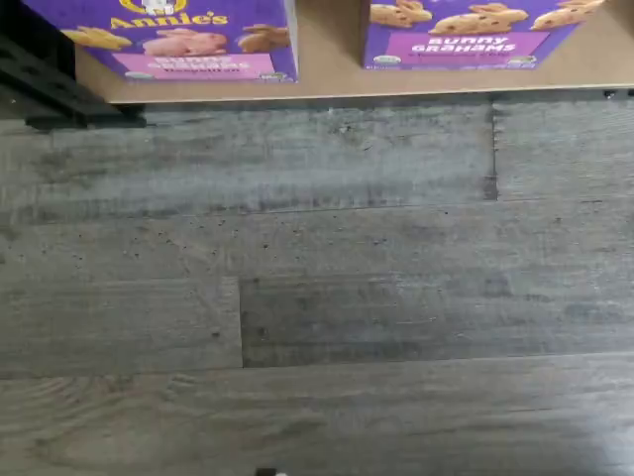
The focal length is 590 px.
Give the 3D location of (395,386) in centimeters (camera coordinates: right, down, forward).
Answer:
(6.4, 12.5, 54.4)

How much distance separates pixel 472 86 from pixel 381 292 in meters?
0.193

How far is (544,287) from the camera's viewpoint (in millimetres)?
543

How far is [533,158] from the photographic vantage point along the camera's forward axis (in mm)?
546

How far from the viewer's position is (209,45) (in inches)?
14.91

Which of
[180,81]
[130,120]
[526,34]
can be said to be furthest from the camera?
[130,120]

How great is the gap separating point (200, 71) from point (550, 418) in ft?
1.375

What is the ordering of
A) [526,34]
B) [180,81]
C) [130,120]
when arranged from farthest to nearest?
[130,120], [180,81], [526,34]

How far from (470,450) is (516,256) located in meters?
0.180

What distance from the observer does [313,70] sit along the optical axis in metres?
0.482

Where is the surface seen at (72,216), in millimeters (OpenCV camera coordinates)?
(-234, -30, 557)

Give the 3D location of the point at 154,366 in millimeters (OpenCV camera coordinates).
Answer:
(-158, 108, 552)

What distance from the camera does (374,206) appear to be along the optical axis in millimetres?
549

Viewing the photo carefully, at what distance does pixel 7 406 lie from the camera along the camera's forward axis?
21.85 inches

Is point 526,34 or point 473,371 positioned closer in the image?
point 526,34

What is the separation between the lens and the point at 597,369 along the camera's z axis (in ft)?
1.771

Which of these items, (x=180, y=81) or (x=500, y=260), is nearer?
(x=180, y=81)

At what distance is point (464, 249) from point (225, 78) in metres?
0.256

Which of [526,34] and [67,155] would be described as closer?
[526,34]

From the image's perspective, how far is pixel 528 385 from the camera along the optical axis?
54.1 centimetres

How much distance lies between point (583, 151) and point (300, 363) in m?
0.322

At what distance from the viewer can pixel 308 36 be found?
48.1cm

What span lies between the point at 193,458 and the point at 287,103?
33.7 cm
